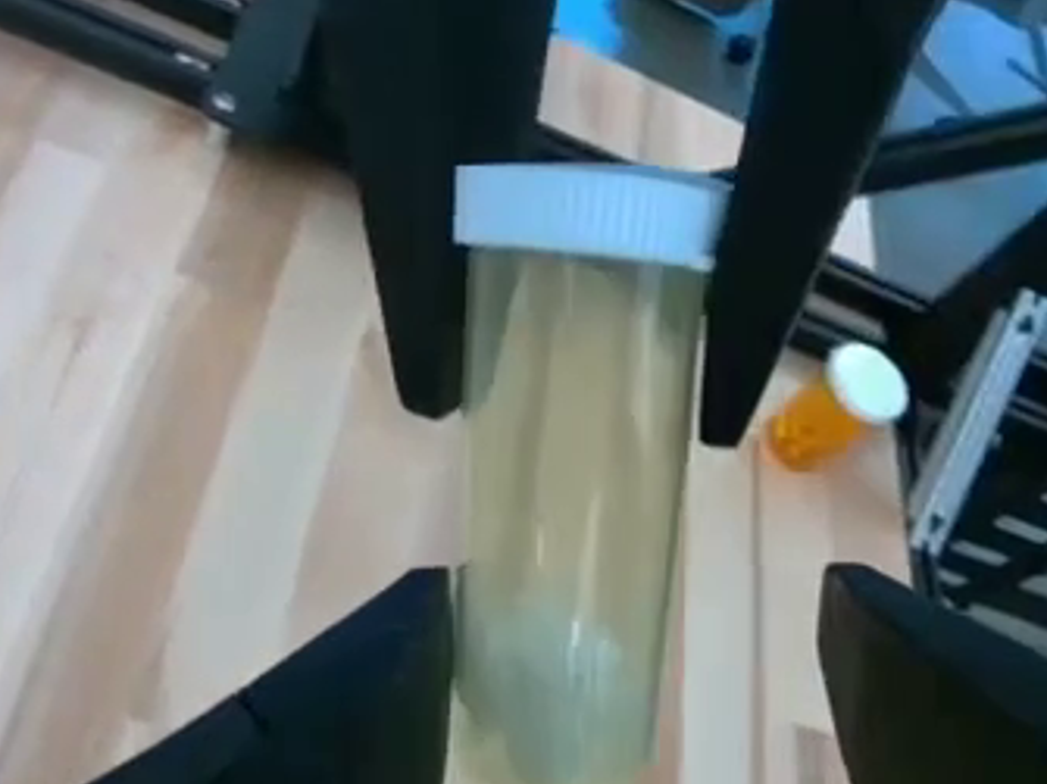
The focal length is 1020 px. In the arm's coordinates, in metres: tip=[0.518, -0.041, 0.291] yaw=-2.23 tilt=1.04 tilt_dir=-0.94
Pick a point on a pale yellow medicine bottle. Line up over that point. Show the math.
Pale yellow medicine bottle: at (564, 495)
Spot straight below the gripper: (637, 614)
Offset right in the picture ≈ -0.015 m
Offset up in the picture ≈ 0.003 m
Picture right, in the arm's axes = (cos(yaw), sin(yaw)) = (cos(-2.23), sin(-2.23)) = (-0.612, -0.790)
Picture up, in the arm's axes = (-sin(yaw), cos(yaw)) = (0.790, -0.612)
Move = offset right × picture right + offset up × picture up = -0.015 × (-0.612, -0.790) + 0.003 × (0.790, -0.612) = (0.012, 0.010) m
Target = tip + move = (0.518, -0.041) + (0.012, 0.010) = (0.530, -0.031) m
Distance to move = √(0.012² + 0.010²) = 0.016 m
Lined up before the move (within 0.02 m)? 0.016 < 0.02, so yes
